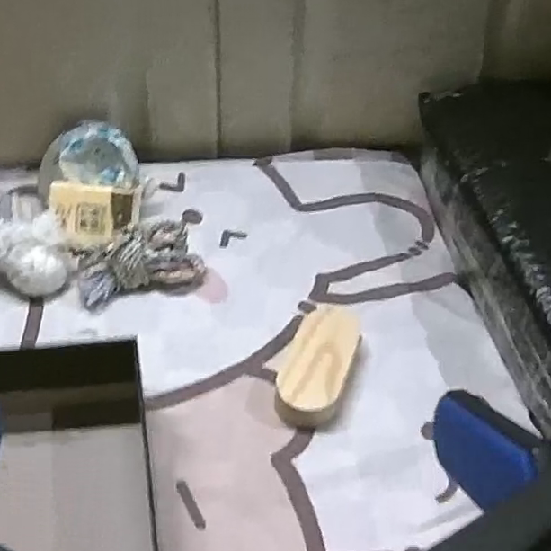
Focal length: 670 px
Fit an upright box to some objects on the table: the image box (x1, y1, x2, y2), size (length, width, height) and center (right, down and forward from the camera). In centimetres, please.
- wooden block: [277, 306, 360, 428]; [9.4, 4.3, 2.1]; [3.0, 6.3, 45.9] cm
- gray rope toy: [79, 220, 205, 311]; [9.4, 4.0, 4.1]; [-10.5, -0.7, 50.3] cm
- wooden block: [49, 181, 142, 249]; [7.3, 4.4, 4.6]; [-14.7, -3.8, 52.7] cm

